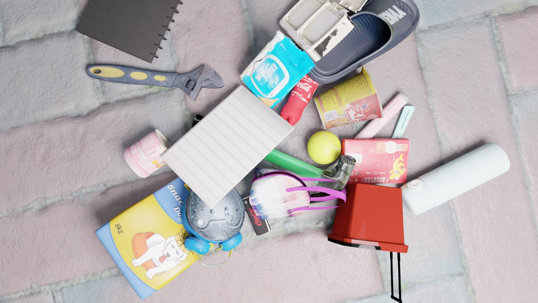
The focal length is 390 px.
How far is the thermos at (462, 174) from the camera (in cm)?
75.4
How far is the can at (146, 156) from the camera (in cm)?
74.9
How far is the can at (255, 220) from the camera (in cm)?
76.8
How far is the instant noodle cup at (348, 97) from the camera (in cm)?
74.4
